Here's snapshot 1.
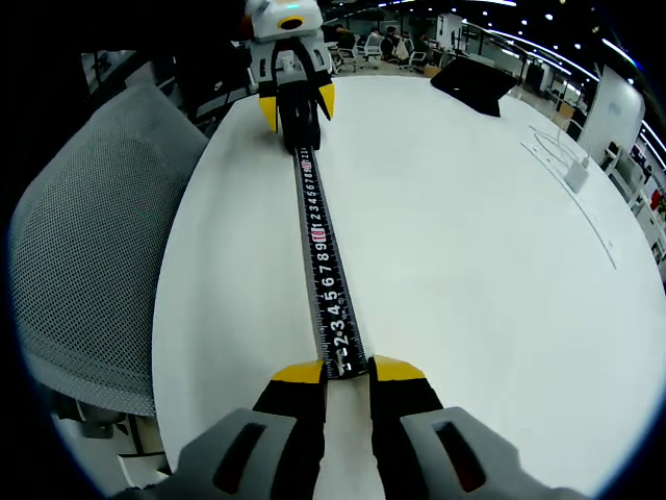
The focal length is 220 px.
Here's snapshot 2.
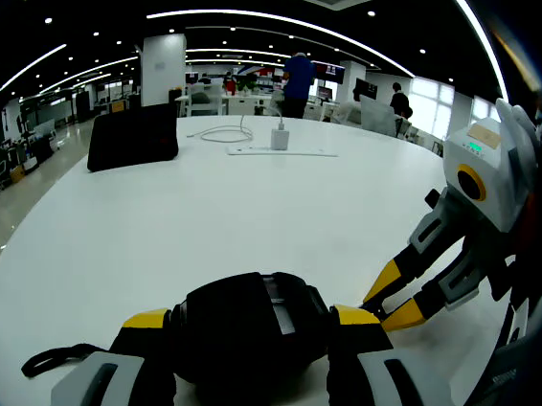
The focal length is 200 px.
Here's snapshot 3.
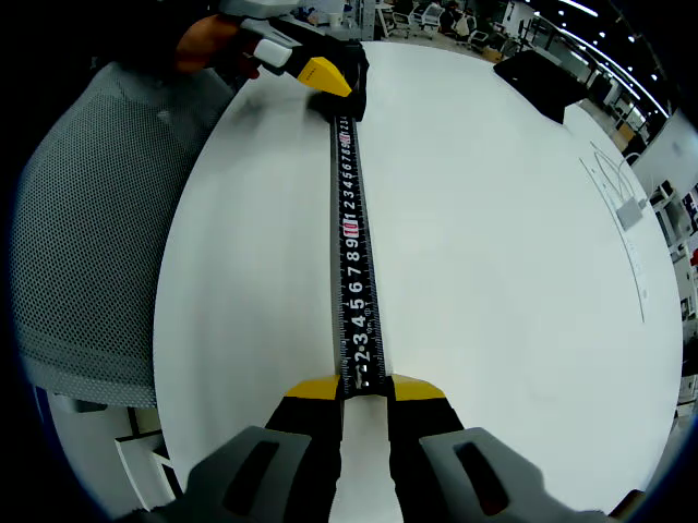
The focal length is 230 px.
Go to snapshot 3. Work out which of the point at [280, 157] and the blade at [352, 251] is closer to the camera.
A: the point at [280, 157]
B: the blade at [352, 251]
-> B
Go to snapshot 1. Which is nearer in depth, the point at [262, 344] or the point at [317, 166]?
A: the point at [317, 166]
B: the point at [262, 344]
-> B
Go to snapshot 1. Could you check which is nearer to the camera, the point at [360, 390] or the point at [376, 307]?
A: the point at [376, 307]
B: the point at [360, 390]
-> B
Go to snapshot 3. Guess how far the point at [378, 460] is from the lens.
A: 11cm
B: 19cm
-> A
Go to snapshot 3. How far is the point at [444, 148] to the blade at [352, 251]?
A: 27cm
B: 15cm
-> B
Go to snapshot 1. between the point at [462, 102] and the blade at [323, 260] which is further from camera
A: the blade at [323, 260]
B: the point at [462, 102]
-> B
